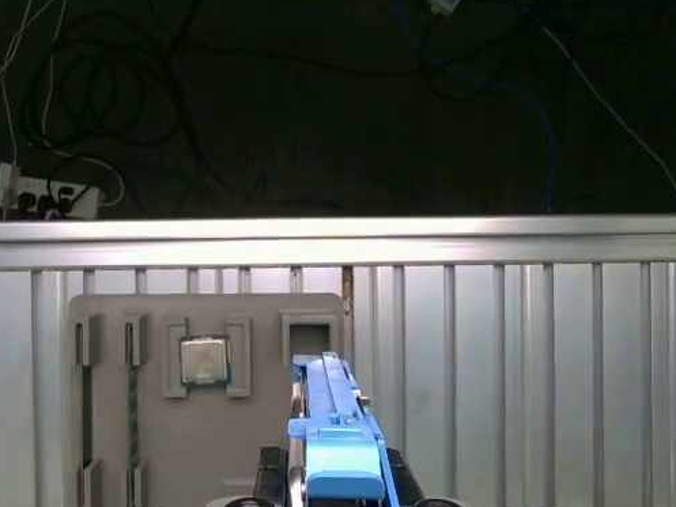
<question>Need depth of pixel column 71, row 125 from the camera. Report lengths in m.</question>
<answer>1.190 m.</answer>
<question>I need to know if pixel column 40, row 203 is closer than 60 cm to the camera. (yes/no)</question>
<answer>No.</answer>
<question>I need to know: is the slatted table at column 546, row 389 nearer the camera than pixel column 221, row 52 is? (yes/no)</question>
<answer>Yes.</answer>
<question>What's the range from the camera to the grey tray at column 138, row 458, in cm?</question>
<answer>38.5 cm.</answer>
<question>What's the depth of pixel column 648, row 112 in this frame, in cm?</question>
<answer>134.3 cm.</answer>
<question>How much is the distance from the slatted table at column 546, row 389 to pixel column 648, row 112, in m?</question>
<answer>1.171 m.</answer>
